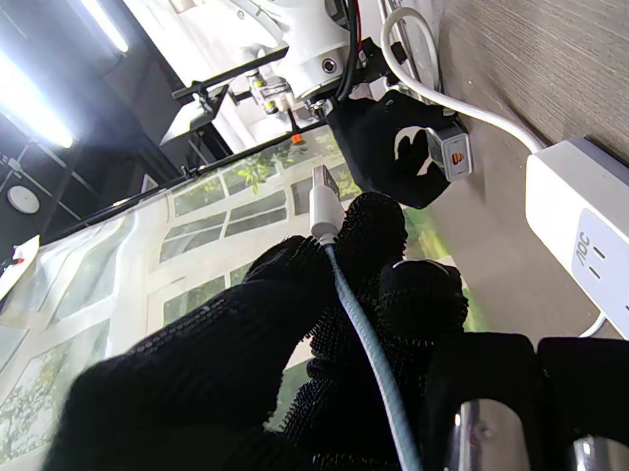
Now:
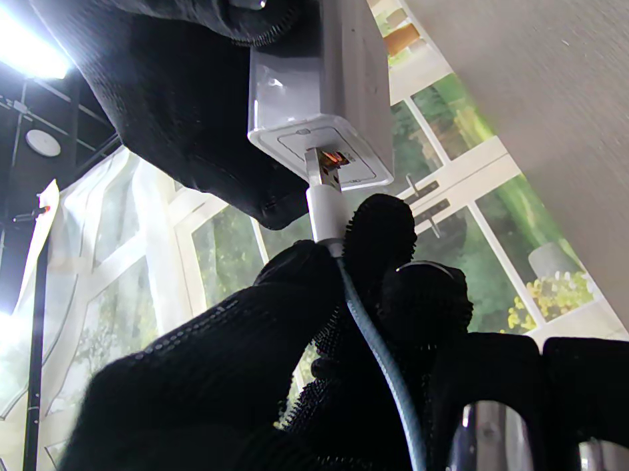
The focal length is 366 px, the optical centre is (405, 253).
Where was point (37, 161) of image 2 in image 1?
[11, 215]
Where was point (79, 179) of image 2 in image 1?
[63, 239]
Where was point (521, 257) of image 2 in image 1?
hidden
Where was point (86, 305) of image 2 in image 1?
[27, 362]
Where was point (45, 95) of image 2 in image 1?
[43, 158]
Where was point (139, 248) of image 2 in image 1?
[105, 311]
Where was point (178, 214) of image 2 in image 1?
[156, 284]
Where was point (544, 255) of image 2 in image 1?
hidden
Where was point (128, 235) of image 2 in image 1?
[98, 297]
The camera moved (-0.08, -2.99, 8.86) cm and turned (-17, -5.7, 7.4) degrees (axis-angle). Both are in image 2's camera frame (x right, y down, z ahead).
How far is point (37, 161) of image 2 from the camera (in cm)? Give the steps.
Same point in image 1: (11, 215)
Lens distortion: too large to triangulate
Depth ≈ 170.7 cm
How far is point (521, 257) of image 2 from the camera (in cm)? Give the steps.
Same point in image 1: hidden, so can't triangulate
Depth ≈ 49.2 cm
